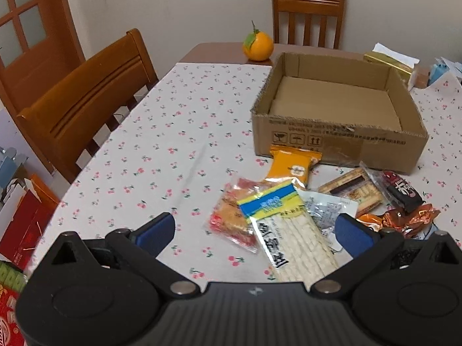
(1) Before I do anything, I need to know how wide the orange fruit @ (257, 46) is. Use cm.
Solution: Close to 7.9 centimeters.
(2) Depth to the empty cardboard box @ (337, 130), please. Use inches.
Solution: That's 12.0 inches.
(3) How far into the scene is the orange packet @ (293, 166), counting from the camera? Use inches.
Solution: About 12.6 inches.
